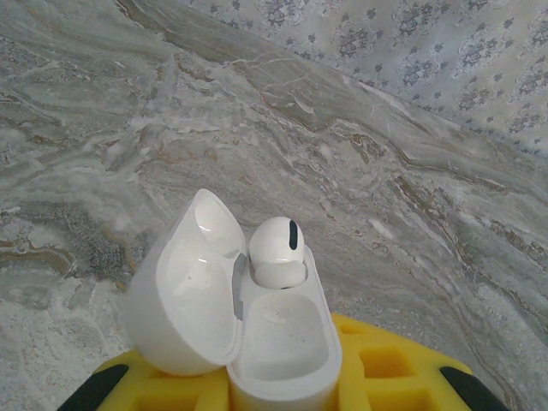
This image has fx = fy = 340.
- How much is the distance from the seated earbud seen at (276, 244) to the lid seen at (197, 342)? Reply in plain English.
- The distance from the seated earbud seen at (276, 244) to the lid seen at (197, 342) is 1.3 in.
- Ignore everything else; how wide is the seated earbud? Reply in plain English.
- The seated earbud is roughly 0.5 in across.
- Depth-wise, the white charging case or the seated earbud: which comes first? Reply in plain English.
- Comparing how far the white charging case and the seated earbud are from the camera, the nearer is the white charging case.
